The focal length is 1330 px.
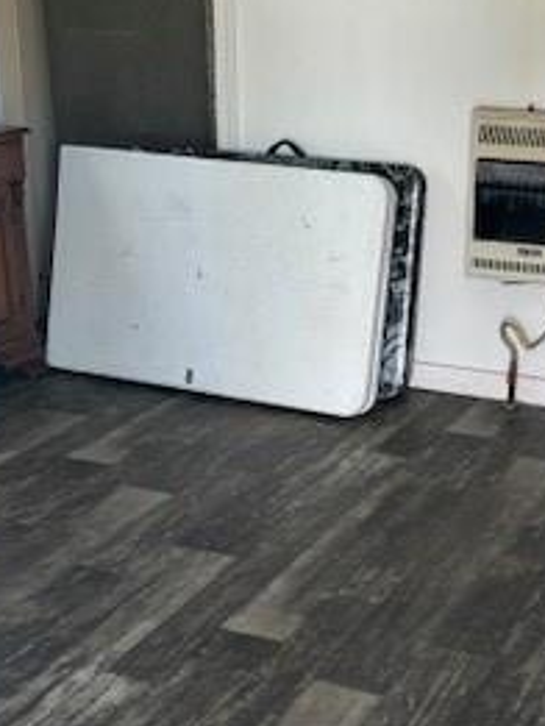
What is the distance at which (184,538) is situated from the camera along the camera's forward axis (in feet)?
11.1

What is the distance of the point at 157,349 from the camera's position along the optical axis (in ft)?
14.7

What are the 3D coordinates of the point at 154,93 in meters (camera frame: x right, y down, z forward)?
(-0.43, -1.00, 4.96)

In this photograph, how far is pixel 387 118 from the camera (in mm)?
4263

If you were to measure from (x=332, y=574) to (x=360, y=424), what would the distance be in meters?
1.01

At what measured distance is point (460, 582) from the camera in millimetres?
3119

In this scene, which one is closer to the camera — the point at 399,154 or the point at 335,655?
the point at 335,655

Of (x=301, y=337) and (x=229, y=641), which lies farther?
(x=301, y=337)

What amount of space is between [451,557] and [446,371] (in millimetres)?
1234

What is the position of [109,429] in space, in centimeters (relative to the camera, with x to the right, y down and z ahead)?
(-50, 21, 416)

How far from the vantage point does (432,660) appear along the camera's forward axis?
279 centimetres

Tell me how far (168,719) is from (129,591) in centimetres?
55

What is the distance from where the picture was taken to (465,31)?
160 inches

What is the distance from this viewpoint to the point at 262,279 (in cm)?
429

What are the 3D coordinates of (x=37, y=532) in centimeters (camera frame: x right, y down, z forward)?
(-60, 44, 345)

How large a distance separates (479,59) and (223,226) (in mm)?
976

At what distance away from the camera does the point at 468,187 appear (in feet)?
13.6

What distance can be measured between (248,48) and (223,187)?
490 millimetres

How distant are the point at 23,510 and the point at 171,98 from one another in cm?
194

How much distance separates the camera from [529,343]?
4205mm

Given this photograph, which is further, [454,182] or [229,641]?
[454,182]
